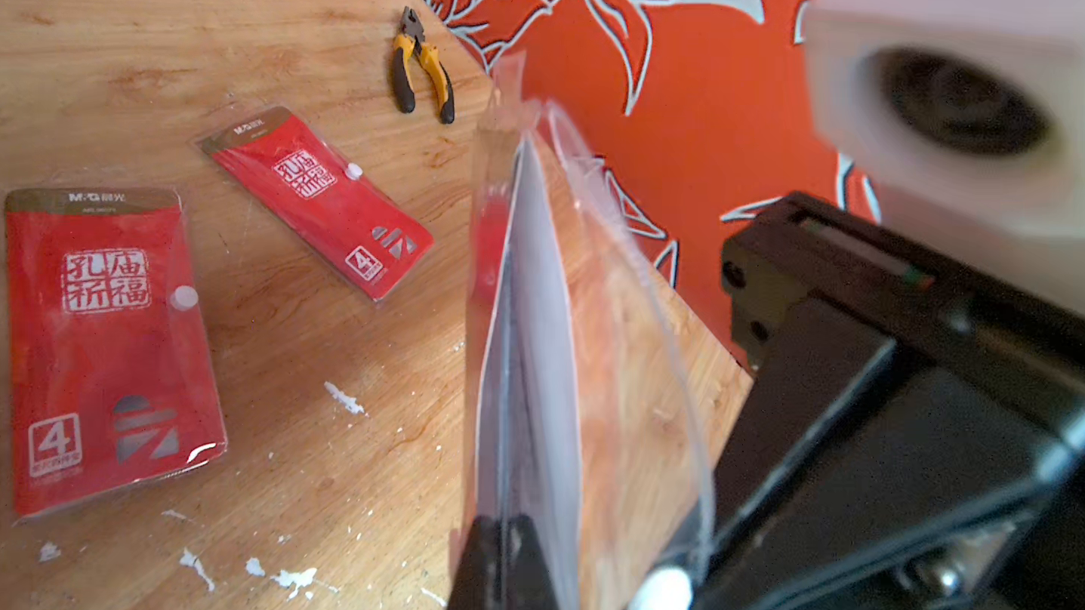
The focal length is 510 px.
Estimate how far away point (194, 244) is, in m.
0.315
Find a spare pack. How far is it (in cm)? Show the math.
Location: (106, 348)
Edges: (111, 188), (121, 487)
Apparent size = √((121 - 111)² + (487 - 188)²) = 299 px
Physical size ≈ 16.0 cm
Depth = focal length × physical size / apparent size = 510 × 16.0 / 299 = 27.3 cm
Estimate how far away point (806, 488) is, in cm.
9.7
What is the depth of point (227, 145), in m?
0.361
